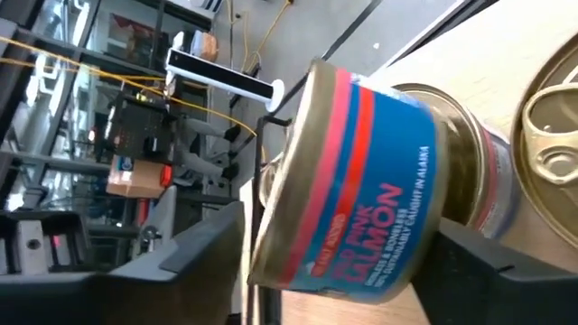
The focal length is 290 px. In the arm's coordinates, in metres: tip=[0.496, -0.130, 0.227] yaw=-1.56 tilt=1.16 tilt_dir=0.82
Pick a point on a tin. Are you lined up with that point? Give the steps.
Tin: at (357, 181)
Spot straight below the gripper: (452, 225)
Offset right in the image ≈ 0.036 m (as if seen from straight overhead; perspective puts the point's pixel left of the landing spot)
Offset up in the image ≈ 0.002 m
Image right, in the arm's axes = (cos(yaw), sin(yaw)) = (cos(-1.56), sin(-1.56)) = (0.011, -1.000)
Image up, in the arm's axes = (-sin(yaw), cos(yaw)) = (1.000, 0.011)
Move = offset right * image right + offset up * image up = 0.036 * (0.011, -1.000) + 0.002 * (1.000, 0.011) = (0.002, -0.036) m
Target = tip + move = (0.496, -0.130) + (0.002, -0.036) = (0.498, -0.166) m
Distance to move = sqrt(0.002^2 + (-0.036)^2) = 0.036 m
Lined up (within 0.02 m)? 0.036 >= 0.02, so no
